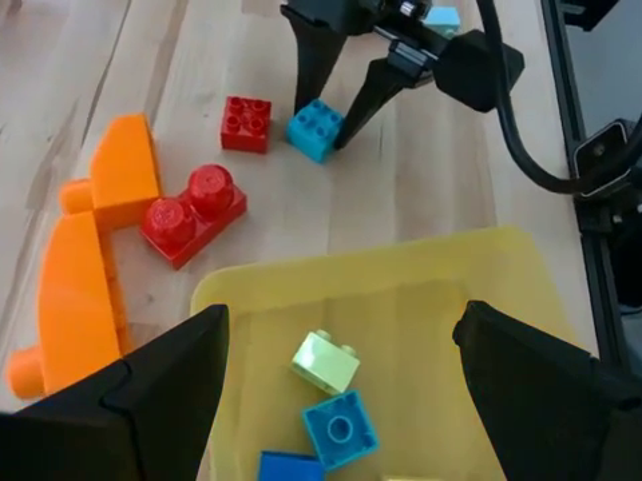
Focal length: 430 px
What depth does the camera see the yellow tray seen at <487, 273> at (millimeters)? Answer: About 296 millimeters.
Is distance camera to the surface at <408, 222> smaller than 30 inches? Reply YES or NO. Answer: YES
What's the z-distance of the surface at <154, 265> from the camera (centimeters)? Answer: Estimated at 26.8 centimeters.
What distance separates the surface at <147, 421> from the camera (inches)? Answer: That's 2.5 inches.
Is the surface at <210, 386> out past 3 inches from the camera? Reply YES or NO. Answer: YES
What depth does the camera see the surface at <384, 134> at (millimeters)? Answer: About 333 millimeters.
